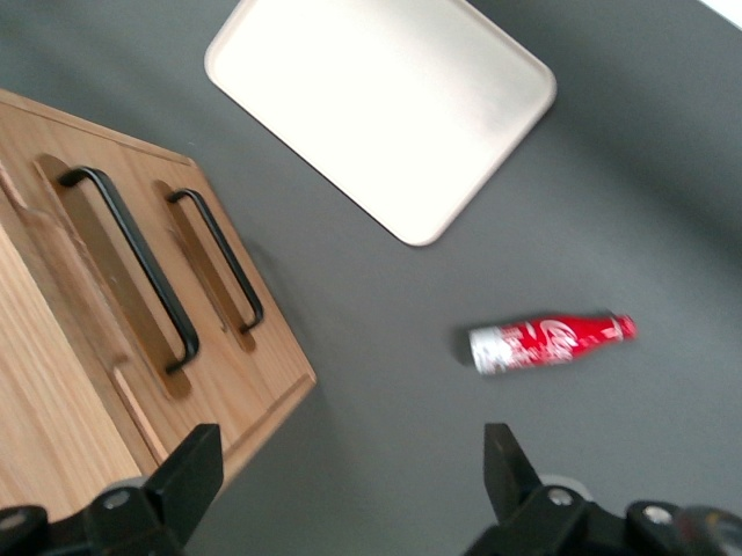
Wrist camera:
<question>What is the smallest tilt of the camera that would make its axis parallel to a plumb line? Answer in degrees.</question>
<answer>about 9°</answer>
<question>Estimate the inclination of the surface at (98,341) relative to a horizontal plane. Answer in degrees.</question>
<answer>about 87°</answer>
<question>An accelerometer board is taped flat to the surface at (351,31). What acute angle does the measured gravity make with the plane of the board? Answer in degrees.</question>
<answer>about 90°</answer>
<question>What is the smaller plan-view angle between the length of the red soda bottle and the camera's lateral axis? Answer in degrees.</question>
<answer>about 11°</answer>
